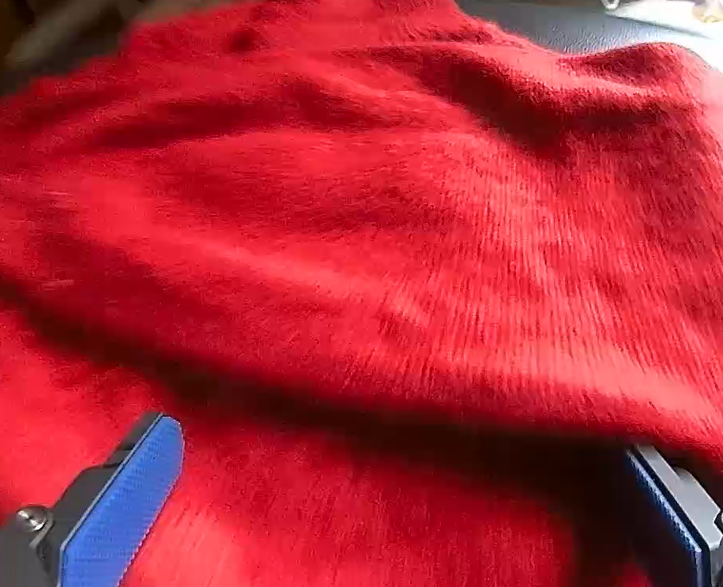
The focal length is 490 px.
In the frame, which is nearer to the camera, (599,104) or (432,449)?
(432,449)

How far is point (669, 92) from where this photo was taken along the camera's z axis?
0.429 ft

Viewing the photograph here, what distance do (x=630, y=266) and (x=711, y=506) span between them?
6.7 cm

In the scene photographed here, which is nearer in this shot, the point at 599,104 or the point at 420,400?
the point at 420,400

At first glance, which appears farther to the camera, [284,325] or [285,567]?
[284,325]

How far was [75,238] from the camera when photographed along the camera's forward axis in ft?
0.488

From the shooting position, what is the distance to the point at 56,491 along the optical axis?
0.099m

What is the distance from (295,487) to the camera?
4.27 inches

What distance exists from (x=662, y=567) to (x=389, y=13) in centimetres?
25.6

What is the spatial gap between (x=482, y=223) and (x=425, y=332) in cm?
4.0

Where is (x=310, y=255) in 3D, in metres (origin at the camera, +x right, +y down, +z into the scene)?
(-0.014, -0.010, 0.135)

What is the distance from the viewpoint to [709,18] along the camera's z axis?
39.4 cm

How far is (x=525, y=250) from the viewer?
0.406 ft

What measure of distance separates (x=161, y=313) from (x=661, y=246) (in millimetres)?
138

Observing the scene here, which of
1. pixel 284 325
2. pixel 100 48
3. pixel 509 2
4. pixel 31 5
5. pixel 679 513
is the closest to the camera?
pixel 679 513

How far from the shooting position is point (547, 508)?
9.7 cm

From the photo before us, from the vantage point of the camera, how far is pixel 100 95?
21.7 cm

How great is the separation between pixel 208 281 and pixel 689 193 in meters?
0.137

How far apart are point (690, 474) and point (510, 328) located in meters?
0.054

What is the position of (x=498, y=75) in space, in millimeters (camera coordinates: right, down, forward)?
(50, -80, 161)

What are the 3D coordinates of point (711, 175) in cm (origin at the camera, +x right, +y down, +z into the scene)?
(10.0, -3.3, 11.0)

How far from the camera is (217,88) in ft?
0.626

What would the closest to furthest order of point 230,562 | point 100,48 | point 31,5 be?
1. point 230,562
2. point 100,48
3. point 31,5
